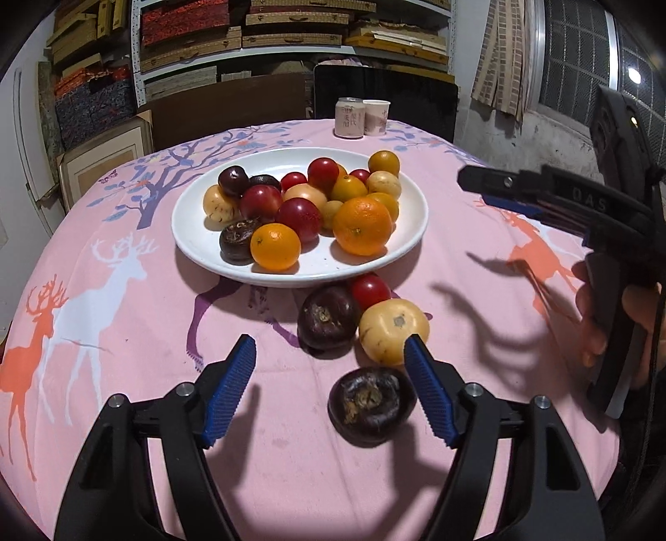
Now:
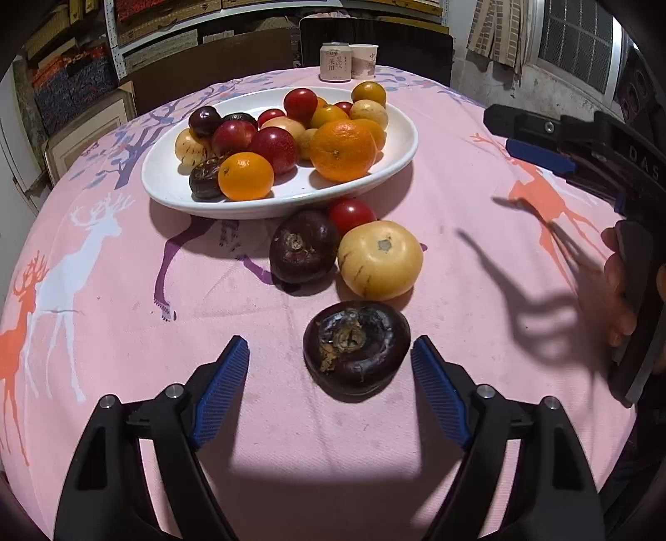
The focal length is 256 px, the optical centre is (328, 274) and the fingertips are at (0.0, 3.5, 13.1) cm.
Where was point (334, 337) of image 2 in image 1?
[355, 397]
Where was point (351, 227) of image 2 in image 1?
[371, 304]
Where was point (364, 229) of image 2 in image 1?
[382, 306]
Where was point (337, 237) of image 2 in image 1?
[359, 312]
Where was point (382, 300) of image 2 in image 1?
[395, 366]
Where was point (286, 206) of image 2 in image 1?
[314, 281]
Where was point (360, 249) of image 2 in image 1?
[379, 325]
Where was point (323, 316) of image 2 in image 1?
[347, 380]
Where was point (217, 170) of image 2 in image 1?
[249, 237]
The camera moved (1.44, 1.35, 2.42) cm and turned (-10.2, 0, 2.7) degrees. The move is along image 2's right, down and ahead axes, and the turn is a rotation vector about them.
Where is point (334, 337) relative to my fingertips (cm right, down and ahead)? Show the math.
In image 1: (355, 397)
Lens distortion: too large to triangulate
Estimated depth ≈ 10.5 cm
Right of the camera = (x - centre x) * depth / focal length = (334 - 328) * 10.5 / 256 = 0.2 cm
Down from the camera = (y - centre y) * depth / focal length = (337 - 274) * 10.5 / 256 = 2.6 cm
From the fingertips = (right, down, depth) - fingertips = (0.2, 2.6, 10.5) - (0.0, 3.5, 13.1) = (0.2, -0.9, -2.6) cm
Between the fingers? maybe
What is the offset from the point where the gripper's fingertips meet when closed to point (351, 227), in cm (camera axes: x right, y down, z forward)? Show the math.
In image 1: (371, 304)
Lens distortion: small
With the camera's turn undone = (371, 304) rotated by (10.2, 0, -2.7) degrees = (371, 256)
Parallax in y = 256 - 227 = 29 px
Pixels from centre = 256 - 274 = -18 px
Depth = (focal length * move down - pixels from centre * move ahead) / parallax = (256 * 1.35 - (-18) * 2.42) / 29 = (345.6 - (-43.56)) / 29 = 389.16 / 29 = 13.4 cm
Right of the camera = (x - centre x) * depth / focal length = (351 - 328) * 13.4 / 256 = 1.2 cm
Down from the camera = (y - centre y) * depth / focal length = (227 - 274) * 13.4 / 256 = -2.5 cm
From the fingertips = (right, down, depth) - fingertips = (1.2, -2.5, 13.4) - (0.0, 3.5, 13.1) = (1.2, -6.0, 0.3) cm
Between the fingers? no
